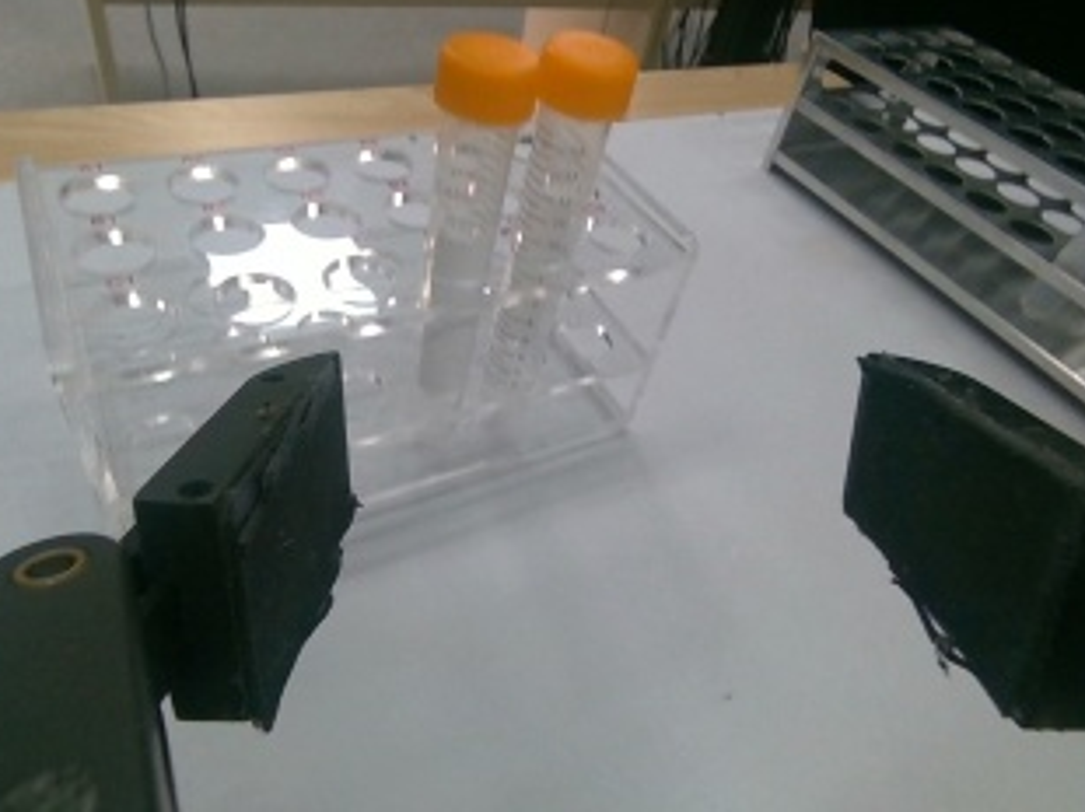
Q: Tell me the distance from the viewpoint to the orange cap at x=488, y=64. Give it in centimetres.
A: 14.6 centimetres
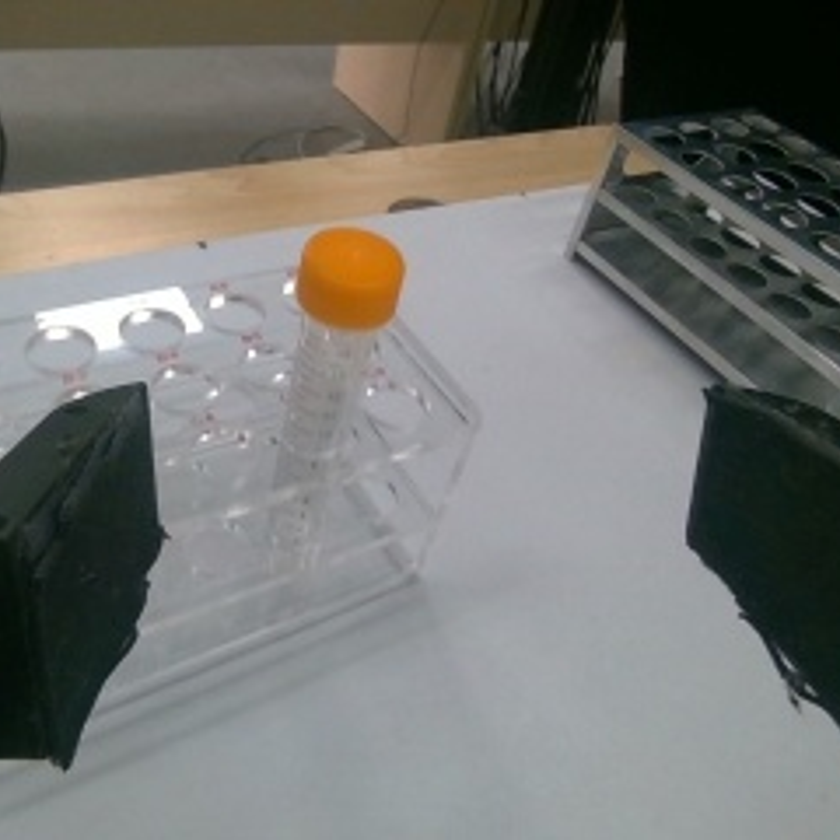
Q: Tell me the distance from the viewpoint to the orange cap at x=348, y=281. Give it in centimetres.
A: 14.7 centimetres
